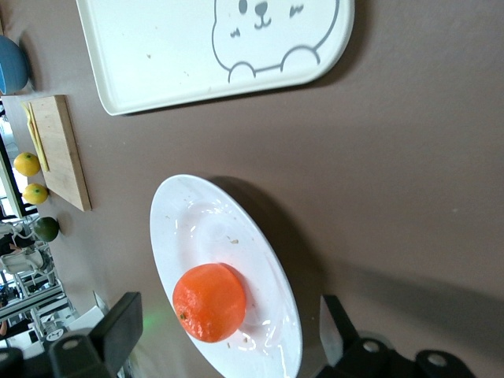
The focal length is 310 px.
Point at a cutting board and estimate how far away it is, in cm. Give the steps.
Position in the image: (64, 177)
Edge pixels: (45, 97), (70, 202)
Size in the image = √((70 − 45)² + (202 − 97)²) = 108 px
True size ≈ 23.5 cm
Distance from the camera = focal length × true size / size in the image = 310 × 23.5 / 108 = 67.5 cm
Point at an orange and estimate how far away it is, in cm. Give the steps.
Position in the image: (209, 294)
Edge pixels: (193, 268), (227, 336)
Size in the image = √((227 − 193)² + (336 − 268)²) = 76 px
True size ≈ 7.2 cm
Distance from the camera = focal length × true size / size in the image = 310 × 7.2 / 76 = 29.4 cm
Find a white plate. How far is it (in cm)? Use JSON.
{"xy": [200, 227], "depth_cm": 32.9}
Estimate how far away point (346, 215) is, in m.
0.206
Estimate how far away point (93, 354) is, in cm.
10.1
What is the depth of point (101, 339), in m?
0.112
